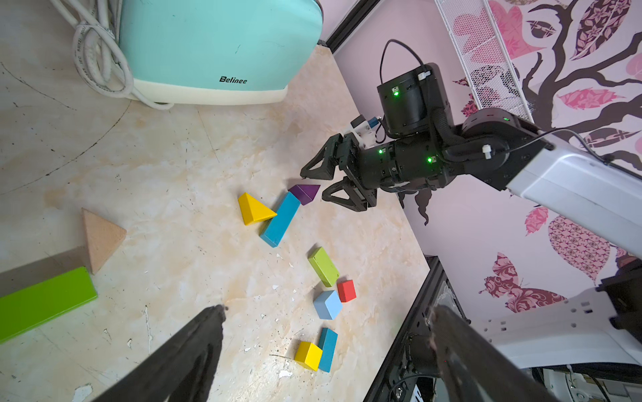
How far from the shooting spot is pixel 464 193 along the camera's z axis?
644 millimetres

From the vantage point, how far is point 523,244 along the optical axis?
1.948 ft

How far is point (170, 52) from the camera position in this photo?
0.812ft

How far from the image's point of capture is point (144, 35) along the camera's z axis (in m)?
0.221

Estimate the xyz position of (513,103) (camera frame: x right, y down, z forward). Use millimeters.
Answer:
(445, -194, 521)

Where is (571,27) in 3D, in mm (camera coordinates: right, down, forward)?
(496, -309, 444)

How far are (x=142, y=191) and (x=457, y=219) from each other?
0.746 m

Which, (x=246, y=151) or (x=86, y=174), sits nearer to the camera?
(x=86, y=174)

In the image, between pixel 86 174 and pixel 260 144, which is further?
pixel 260 144

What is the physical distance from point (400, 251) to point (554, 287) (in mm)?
403

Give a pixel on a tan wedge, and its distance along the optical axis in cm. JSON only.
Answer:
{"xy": [101, 237], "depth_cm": 20.8}

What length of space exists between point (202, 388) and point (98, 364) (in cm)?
20.9

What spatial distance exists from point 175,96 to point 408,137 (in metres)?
0.315

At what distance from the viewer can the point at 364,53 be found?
69.6 centimetres

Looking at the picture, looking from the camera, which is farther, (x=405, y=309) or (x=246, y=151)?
(x=405, y=309)

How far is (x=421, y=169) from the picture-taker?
280 millimetres

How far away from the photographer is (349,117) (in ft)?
2.128

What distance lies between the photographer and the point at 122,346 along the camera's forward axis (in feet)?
0.704
